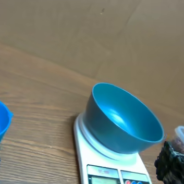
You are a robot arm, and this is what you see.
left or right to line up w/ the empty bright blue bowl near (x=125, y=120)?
right
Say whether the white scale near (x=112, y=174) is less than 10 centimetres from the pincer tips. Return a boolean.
false
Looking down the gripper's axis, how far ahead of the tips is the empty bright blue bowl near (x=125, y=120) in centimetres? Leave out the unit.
27.9
